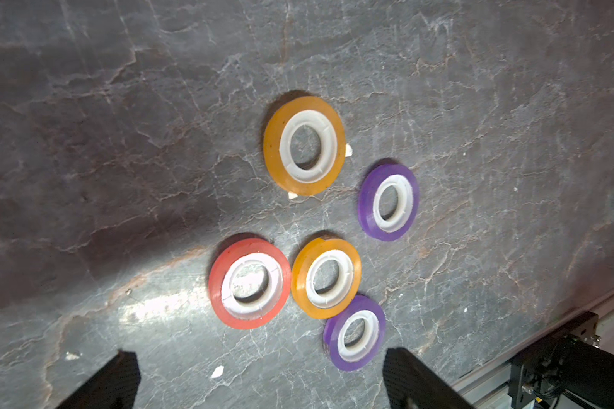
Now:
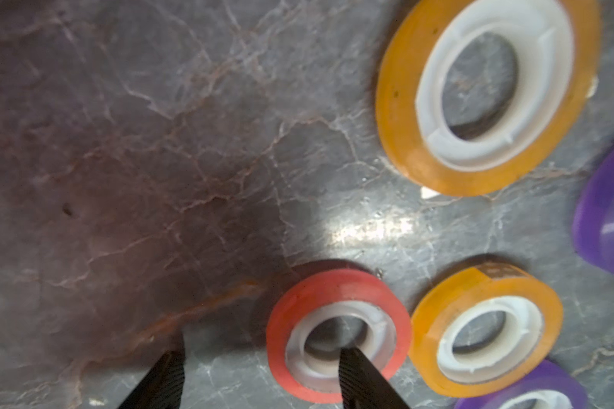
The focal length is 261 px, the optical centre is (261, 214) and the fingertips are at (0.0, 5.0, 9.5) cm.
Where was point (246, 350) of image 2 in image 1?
[194, 298]
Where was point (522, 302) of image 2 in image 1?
[342, 254]
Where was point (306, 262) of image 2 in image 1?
[232, 234]
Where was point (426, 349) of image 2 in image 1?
[300, 288]
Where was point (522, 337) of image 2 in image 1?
[346, 277]
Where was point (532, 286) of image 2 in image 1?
[344, 244]
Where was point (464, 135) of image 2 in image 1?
[303, 167]
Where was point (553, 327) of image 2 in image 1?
[358, 268]
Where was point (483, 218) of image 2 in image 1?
[319, 210]
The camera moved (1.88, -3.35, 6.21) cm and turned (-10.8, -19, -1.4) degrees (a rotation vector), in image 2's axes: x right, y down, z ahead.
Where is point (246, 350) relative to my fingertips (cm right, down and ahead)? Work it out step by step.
Same point in image 1: (194, 298)
Lens distortion: small
With the camera's turn undone = (194, 298) rotated by (10.8, 19, 1.4) degrees = (282, 244)
Disparity in y = 244 - 350 = -106 px
Pixels from centre = 244 - 214 = 30 px
Depth = (focal length * move down - pixels from centre * move ahead) / disparity = (261 * (-3.35) - 30 * 6.21) / (-106) = (-874.35 - 186.3) / (-106) = -1060.65 / (-106) = 10.0 cm
Right of the camera ~ -0.6 cm
Down from the camera ~ 4.9 cm
From the fingertips = (right, down, depth) - fingertips = (-0.6, 4.9, 10.0) - (0.0, 5.0, 9.5) = (-0.6, -0.1, 0.5) cm
If I closed now, would that point be between the fingertips? yes
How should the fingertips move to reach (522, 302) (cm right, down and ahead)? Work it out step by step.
Same point in image 1: (342, 254)
Lens distortion: small
With the camera's turn undone = (342, 254) rotated by (10.8, 19, 1.4) degrees = (450, 210)
Disparity in y = 210 - 302 = -92 px
Pixels from centre = 210 - 214 = -4 px
Depth = (focal length * move down - pixels from centre * move ahead) / disparity = (261 * (-3.35) - (-4) * 6.21) / (-92) = (-874.35 - (-24.84)) / (-92) = -849.51 / (-92) = 9.2 cm
Right of the camera ~ 9.3 cm
Down from the camera ~ 2.9 cm
From the fingertips = (right, down, depth) - fingertips = (9.3, 2.9, 9.2) - (0.0, 5.0, 9.5) = (9.3, -2.1, -0.3) cm
If I closed now, would that point be between the fingertips? no
